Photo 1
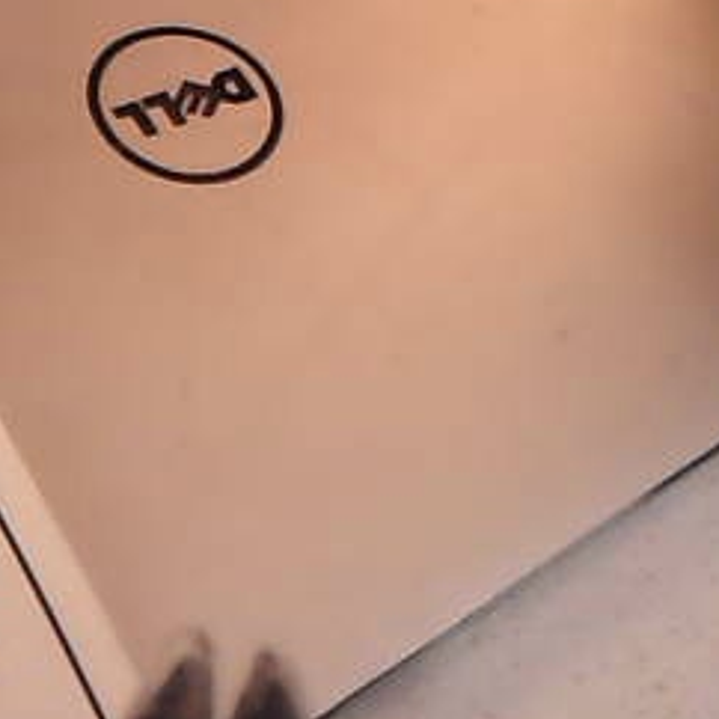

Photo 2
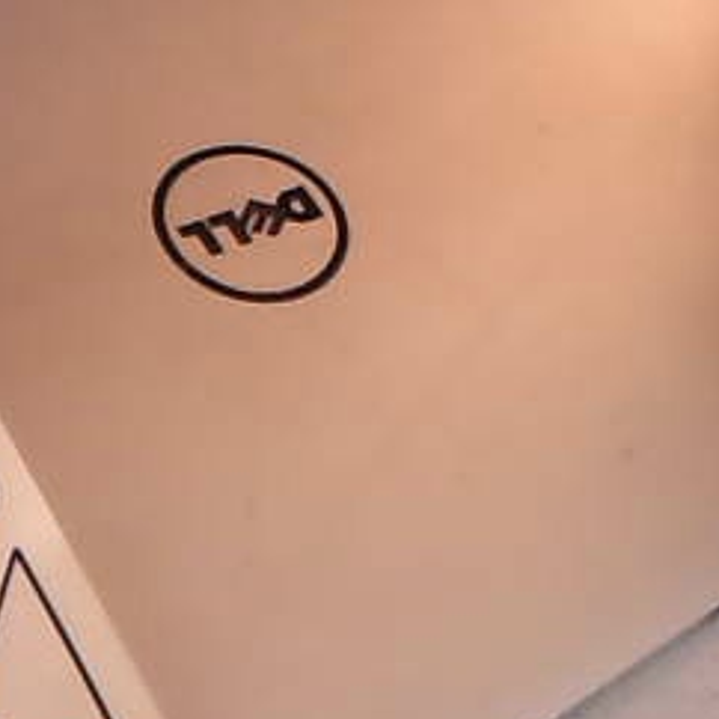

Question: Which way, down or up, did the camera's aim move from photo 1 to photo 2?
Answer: Up.

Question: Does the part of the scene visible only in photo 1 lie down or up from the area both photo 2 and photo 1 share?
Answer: Down.

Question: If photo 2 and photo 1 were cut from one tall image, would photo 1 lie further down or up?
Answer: Down.

